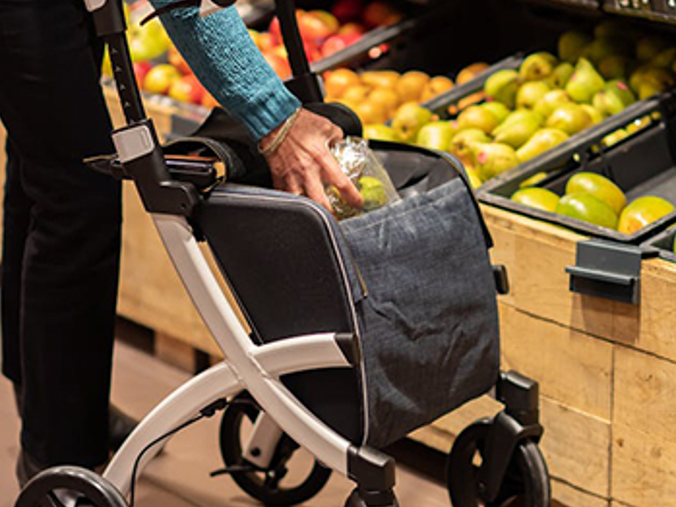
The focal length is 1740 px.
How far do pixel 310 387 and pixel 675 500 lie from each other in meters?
0.75

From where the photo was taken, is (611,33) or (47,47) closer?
(47,47)

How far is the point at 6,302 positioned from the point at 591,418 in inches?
48.5

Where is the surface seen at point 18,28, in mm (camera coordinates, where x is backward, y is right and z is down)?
(-3018, -551, -389)

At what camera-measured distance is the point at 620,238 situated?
3129 mm

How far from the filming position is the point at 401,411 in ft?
9.00

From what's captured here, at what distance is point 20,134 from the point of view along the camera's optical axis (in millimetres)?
3106

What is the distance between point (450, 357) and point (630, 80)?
122cm

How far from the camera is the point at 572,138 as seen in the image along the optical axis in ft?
11.8

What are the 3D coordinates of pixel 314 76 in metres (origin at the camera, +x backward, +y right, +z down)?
(-3.22, -0.04, -0.33)

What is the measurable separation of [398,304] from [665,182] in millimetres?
1102

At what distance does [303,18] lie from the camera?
15.1 feet

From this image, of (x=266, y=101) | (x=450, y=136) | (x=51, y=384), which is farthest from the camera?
(x=450, y=136)

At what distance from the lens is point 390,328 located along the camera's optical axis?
106 inches

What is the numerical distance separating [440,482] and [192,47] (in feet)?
4.27

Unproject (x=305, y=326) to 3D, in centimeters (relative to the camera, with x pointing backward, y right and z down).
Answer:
(-273, -5, 11)

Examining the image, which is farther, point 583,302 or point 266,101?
point 583,302

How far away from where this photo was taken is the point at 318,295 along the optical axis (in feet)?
8.82

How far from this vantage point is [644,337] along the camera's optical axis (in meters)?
3.09

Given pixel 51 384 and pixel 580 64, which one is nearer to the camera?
pixel 51 384

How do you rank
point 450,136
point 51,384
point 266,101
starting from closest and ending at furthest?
point 266,101 < point 51,384 < point 450,136

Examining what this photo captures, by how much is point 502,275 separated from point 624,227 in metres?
0.47

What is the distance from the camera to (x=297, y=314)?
2.73 m
